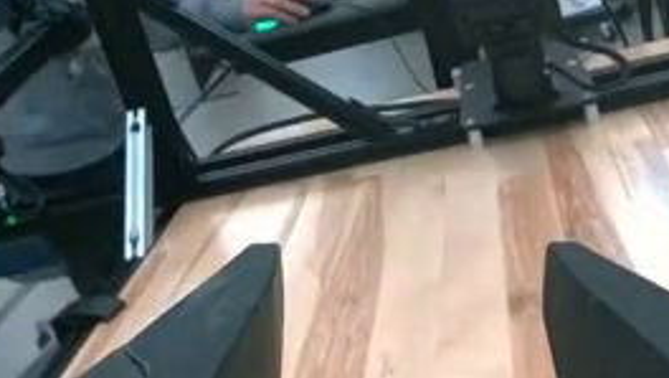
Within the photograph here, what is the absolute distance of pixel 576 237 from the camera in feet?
1.85

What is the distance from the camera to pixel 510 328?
48.8 cm

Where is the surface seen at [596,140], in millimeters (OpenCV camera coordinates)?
(222, -41, 694)

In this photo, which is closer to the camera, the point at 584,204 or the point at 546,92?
the point at 584,204

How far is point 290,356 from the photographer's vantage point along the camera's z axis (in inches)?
20.91

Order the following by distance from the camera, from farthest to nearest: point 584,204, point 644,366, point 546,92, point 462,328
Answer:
1. point 546,92
2. point 584,204
3. point 462,328
4. point 644,366

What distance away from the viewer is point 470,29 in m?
0.74

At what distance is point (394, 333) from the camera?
1.708 feet

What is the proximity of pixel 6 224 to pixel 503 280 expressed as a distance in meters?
0.59

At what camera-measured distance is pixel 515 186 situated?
0.66 metres

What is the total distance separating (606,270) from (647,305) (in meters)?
0.01

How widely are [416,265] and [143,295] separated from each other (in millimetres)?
233

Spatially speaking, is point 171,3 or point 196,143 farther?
point 196,143

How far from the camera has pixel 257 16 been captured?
1.23 metres

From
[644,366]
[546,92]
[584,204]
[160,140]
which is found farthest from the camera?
[160,140]

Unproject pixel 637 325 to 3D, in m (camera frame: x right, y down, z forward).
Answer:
(0.029, 0.013, 0.081)

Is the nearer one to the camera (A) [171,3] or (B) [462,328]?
(B) [462,328]

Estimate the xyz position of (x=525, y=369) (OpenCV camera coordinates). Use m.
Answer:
(0.103, 0.097, 0.453)

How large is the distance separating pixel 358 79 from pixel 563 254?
1.17 meters

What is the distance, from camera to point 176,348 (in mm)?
76

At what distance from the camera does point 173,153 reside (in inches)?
32.67

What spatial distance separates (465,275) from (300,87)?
11.62 inches

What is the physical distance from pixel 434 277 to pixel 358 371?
0.10 metres
